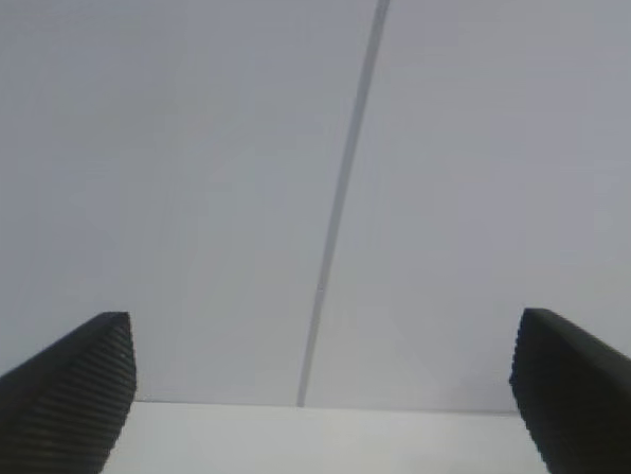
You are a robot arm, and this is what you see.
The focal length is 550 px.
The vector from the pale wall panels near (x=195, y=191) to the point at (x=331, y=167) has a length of 132 millimetres.
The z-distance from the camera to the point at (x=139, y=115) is 481 millimetres.
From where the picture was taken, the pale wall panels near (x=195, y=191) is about 522 millimetres away.
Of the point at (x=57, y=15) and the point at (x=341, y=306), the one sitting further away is the point at (x=341, y=306).
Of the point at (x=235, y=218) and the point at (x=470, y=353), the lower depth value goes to the point at (x=235, y=218).
